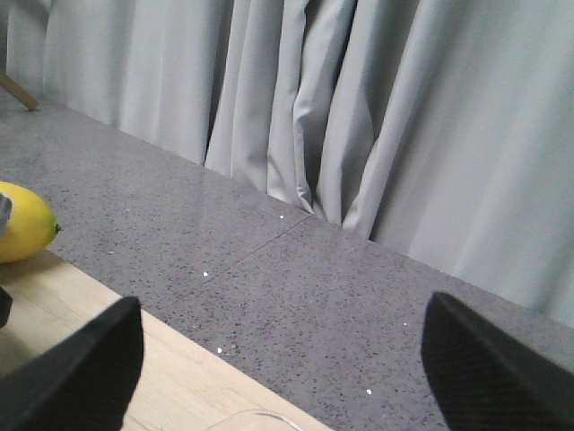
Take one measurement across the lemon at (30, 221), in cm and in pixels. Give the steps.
Physical size ≈ 5.0 cm
Edges: (30, 190), (30, 255)
Apparent size = 255 - 190 = 65 px
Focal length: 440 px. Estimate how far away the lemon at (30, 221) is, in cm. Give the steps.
Distance = focal length · physical size / apparent size = 440 · 5.0 / 65 = 33.8 cm
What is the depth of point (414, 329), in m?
0.43
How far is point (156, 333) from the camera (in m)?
0.32
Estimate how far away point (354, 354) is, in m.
0.38
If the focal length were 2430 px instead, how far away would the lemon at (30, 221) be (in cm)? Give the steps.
Distance = focal length · physical size / apparent size = 2430 · 5.0 / 65 = 186.9 cm
